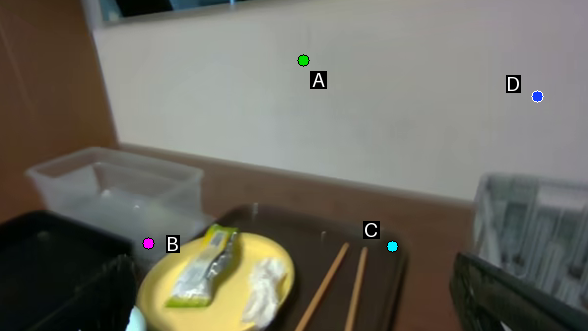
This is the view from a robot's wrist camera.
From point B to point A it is 43cm.
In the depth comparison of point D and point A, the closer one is point D.
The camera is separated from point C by 45cm.
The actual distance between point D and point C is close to 30cm.
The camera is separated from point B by 45cm.
